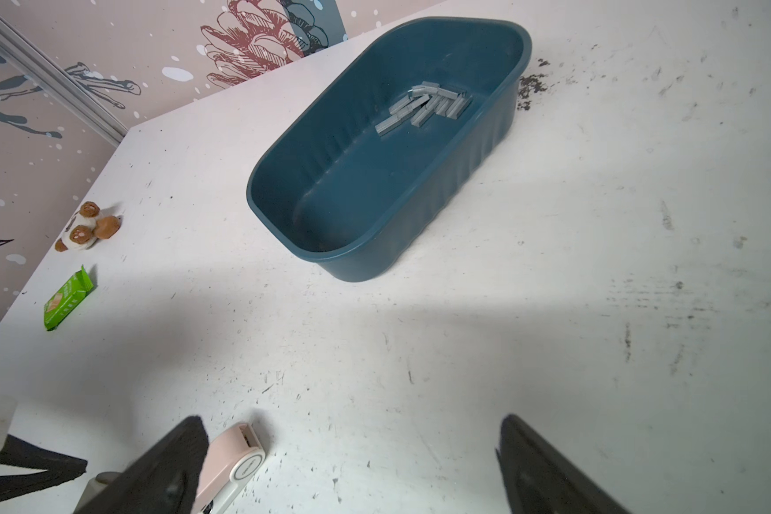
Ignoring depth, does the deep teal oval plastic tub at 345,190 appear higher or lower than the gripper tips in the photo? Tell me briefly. In the photo, the deep teal oval plastic tub at 345,190 appears higher than the gripper tips.
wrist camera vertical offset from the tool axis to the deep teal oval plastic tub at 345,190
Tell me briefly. I'd say 0.3 inches up.
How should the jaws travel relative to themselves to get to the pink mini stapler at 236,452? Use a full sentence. Head 3.0 inches to the left, 4.5 inches down and 2.5 inches forward.
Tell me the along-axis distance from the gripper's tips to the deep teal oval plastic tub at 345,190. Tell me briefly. 9.9 inches more.
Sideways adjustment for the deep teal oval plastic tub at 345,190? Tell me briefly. My estimate is 0.1 inches to the left.
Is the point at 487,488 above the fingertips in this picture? No.
